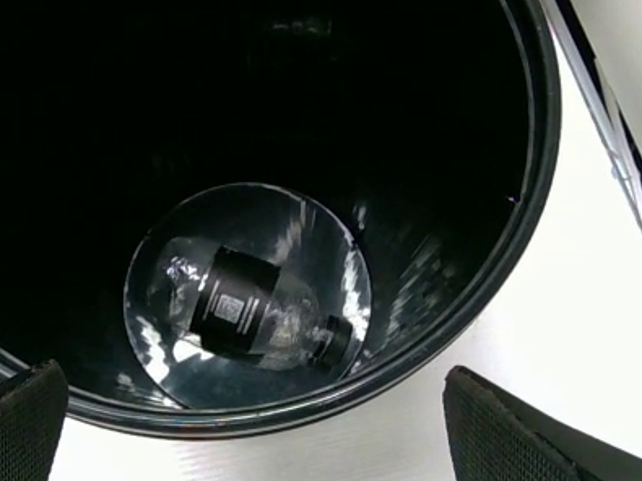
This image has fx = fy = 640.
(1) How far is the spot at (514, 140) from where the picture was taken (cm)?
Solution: 23.2 centimeters
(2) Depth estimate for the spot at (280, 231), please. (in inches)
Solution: 18.7 inches
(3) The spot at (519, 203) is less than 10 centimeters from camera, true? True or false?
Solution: false
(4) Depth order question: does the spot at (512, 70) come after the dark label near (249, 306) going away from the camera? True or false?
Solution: false
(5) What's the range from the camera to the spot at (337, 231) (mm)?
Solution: 477 millimeters
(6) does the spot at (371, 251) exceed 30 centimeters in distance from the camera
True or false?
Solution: true
